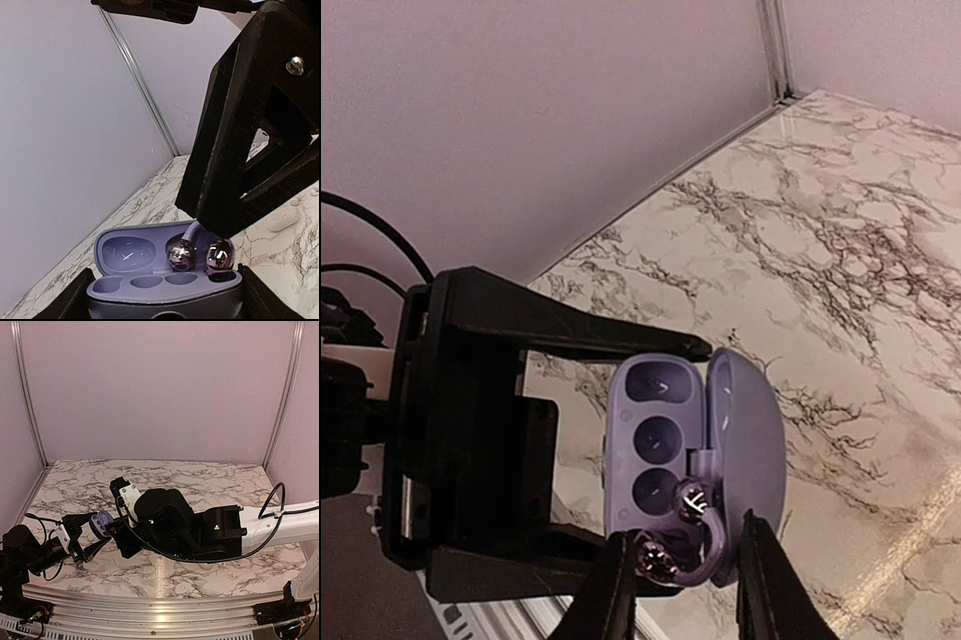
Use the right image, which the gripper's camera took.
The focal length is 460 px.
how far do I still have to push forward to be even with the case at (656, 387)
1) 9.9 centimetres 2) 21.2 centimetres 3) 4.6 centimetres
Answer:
3)
